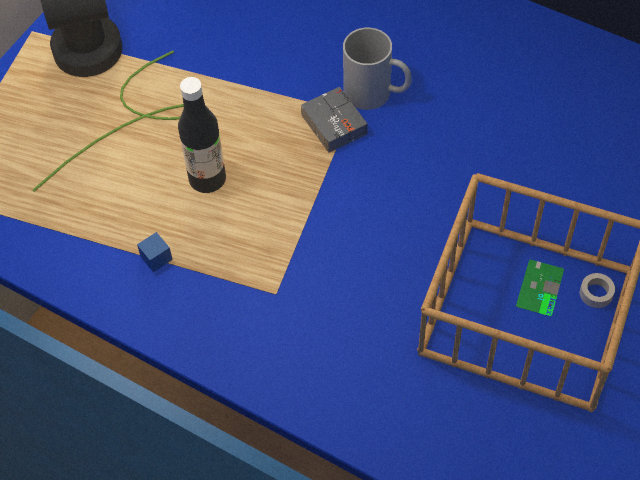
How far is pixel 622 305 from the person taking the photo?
1.653 m

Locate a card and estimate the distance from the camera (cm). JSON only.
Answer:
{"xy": [540, 287], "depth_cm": 182.4}

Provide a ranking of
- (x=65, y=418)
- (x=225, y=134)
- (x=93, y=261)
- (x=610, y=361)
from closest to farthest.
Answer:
(x=610, y=361) < (x=65, y=418) < (x=93, y=261) < (x=225, y=134)

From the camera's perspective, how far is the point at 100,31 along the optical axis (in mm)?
2032

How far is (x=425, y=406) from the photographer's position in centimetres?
172.7

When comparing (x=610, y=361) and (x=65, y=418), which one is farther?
(x=65, y=418)

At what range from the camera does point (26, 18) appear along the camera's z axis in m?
2.337

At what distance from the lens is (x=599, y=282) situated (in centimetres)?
181.8

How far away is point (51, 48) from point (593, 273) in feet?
3.167

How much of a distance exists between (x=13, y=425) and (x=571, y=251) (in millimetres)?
915

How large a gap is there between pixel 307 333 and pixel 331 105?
1.318 ft

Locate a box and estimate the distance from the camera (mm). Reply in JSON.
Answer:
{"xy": [334, 119], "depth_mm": 1962}

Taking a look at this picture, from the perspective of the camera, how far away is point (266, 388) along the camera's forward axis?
174.8cm

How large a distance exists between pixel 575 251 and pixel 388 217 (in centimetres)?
28.9

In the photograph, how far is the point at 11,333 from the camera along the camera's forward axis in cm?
153.3

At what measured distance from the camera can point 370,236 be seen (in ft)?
6.167

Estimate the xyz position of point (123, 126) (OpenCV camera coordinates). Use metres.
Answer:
(-0.322, -0.186, 1.999)

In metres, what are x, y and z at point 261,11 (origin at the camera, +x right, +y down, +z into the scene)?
(-0.102, -0.399, 2.131)
